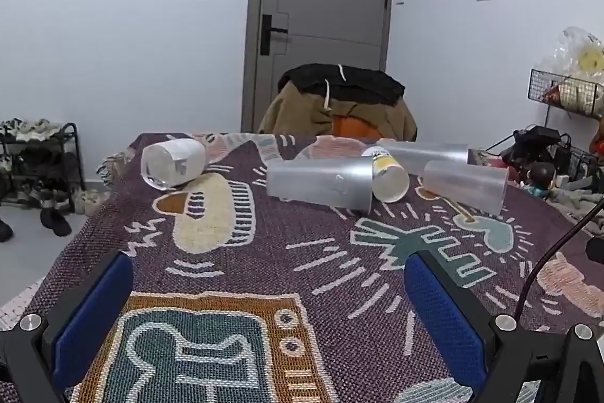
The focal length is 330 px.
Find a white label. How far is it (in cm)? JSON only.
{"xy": [173, 162], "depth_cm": 45.3}
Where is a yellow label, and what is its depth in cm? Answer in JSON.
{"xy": [388, 172], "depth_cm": 47.2}
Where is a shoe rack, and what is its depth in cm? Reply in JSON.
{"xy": [31, 165], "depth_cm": 155.3}
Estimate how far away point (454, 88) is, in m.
1.29
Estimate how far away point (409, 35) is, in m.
1.63
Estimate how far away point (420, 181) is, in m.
0.57
